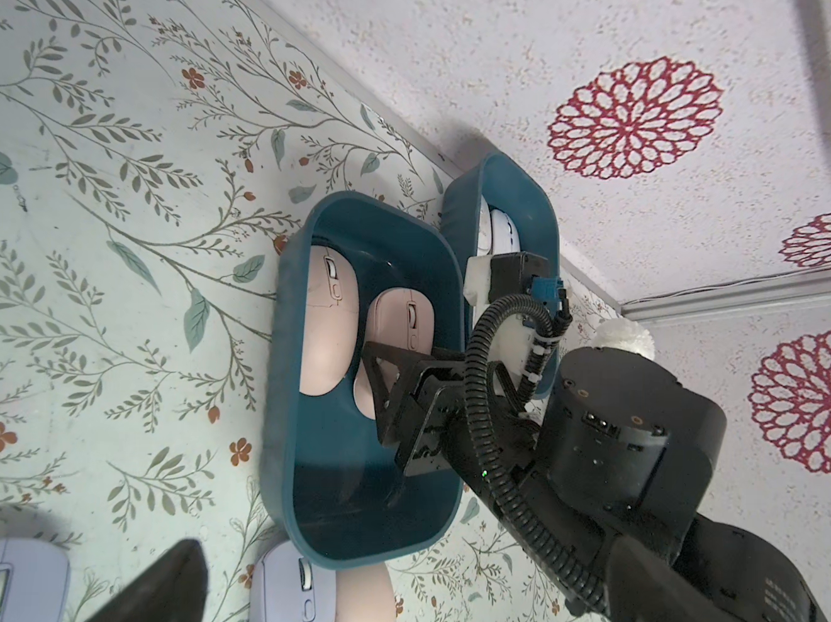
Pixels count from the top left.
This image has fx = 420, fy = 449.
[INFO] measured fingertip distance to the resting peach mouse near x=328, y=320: 0.232m
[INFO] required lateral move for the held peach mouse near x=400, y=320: left
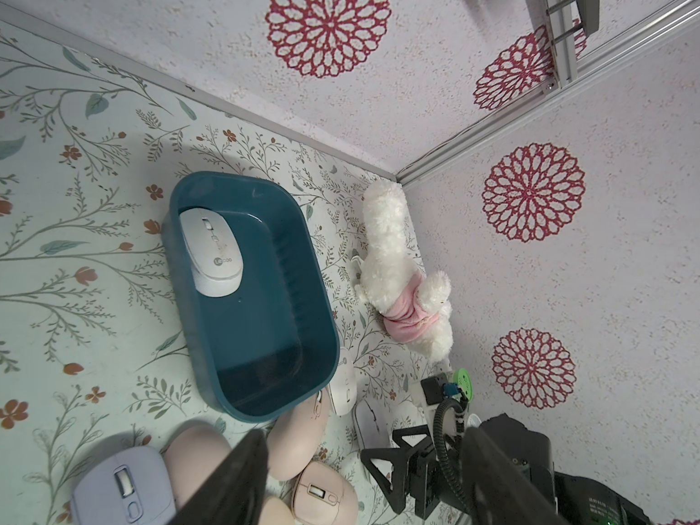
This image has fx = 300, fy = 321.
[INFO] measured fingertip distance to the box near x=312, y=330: 0.312m
